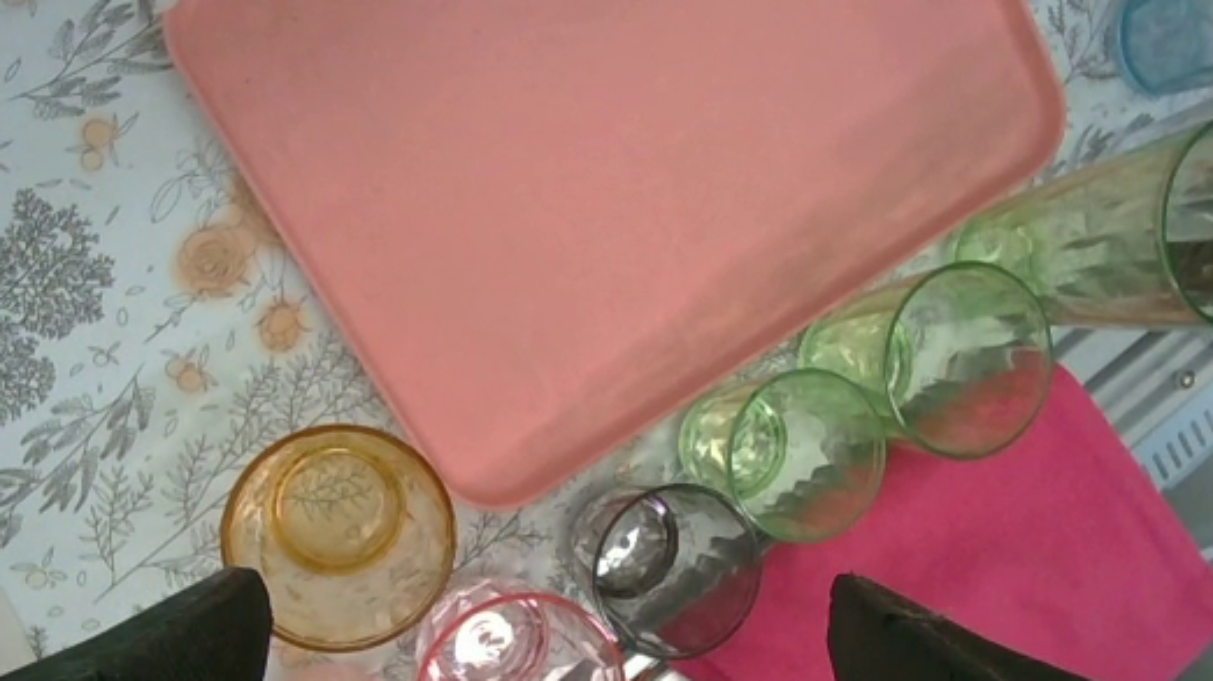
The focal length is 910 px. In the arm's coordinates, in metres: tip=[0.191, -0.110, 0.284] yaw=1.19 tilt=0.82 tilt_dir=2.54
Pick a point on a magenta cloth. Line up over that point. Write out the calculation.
Magenta cloth: pixel (1044, 545)
Where the gripper would land: (431, 487)
Offset right in the image ~ 0.314 m
Offset up in the image ~ -0.039 m
Image right, in the arm's axes = (cos(yaw), sin(yaw)) = (cos(1.19), sin(1.19)) = (0.372, 0.928)
Image up, in the arm's axes = (-sin(yaw), cos(yaw)) = (-0.928, 0.372)
Move = offset right * image right + offset up * image up = 0.314 * (0.372, 0.928) + (-0.039) * (-0.928, 0.372) = (0.153, 0.277) m
Goal = tip + move = (0.191, -0.110) + (0.153, 0.277) = (0.344, 0.167) m
Distance to move = sqrt(0.153**2 + 0.277**2) = 0.316 m
Already lined up (within 0.02 m)? 0.316 >= 0.02, so no
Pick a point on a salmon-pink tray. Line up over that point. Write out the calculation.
Salmon-pink tray: pixel (570, 159)
Where the gripper would land: (431, 487)
Offset right in the image ~ 0.073 m
Offset up in the image ~ 0.145 m
Image right, in the arm's axes = (cos(yaw), sin(yaw)) = (cos(1.19), sin(1.19)) = (0.372, 0.928)
Image up, in the arm's axes = (-sin(yaw), cos(yaw)) = (-0.928, 0.372)
Move = offset right * image right + offset up * image up = 0.073 * (0.372, 0.928) + 0.145 * (-0.928, 0.372) = (-0.107, 0.122) m
Goal = tip + move = (0.191, -0.110) + (-0.107, 0.122) = (0.084, 0.012) m
Distance to move = sqrt((-0.107)**2 + 0.122**2) = 0.162 m
Already lined up (within 0.02 m)? 0.162 >= 0.02, so no
